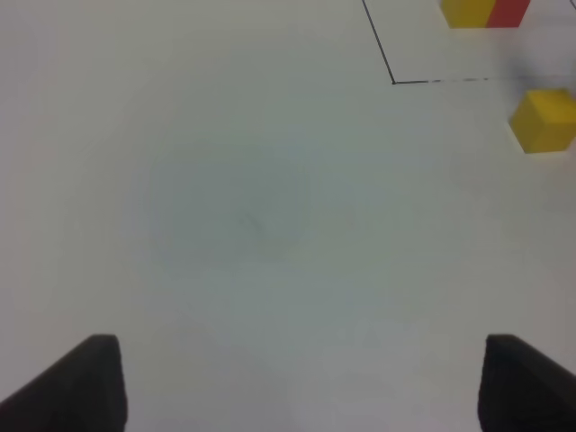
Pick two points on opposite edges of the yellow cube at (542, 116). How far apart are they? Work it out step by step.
True size ≈ 5.4 cm
Endpoints: (542, 89), (542, 152)
Size in the image = 152 − 89 = 63 px
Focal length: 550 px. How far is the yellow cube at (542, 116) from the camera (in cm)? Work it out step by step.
Distance from the camera = focal length × true size ÷ size in the image = 550 × 5.4 ÷ 63 = 47.1 cm
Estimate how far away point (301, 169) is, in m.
0.47
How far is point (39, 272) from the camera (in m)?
0.41
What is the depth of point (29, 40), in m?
0.56
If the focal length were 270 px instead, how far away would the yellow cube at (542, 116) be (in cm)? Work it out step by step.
Distance from the camera = focal length × true size ÷ size in the image = 270 × 5.4 ÷ 63 = 23.1 cm
